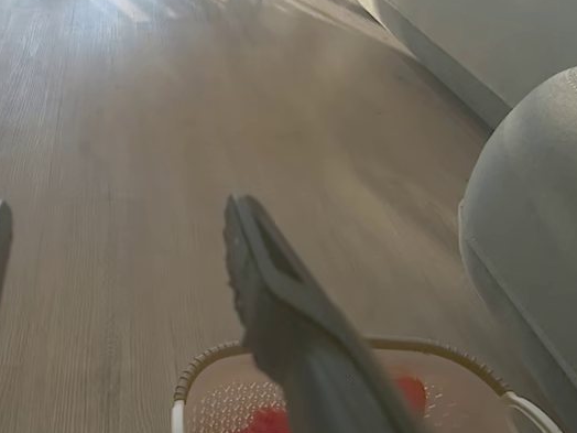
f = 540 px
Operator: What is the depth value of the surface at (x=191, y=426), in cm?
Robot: about 47.9 cm
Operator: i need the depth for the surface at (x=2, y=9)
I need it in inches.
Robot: about 53.8 in
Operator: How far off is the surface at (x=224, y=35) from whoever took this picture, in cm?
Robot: about 139.5 cm
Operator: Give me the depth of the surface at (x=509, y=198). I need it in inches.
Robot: about 26.9 in
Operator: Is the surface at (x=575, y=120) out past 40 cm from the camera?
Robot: yes
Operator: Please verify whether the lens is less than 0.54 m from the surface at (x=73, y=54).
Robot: no
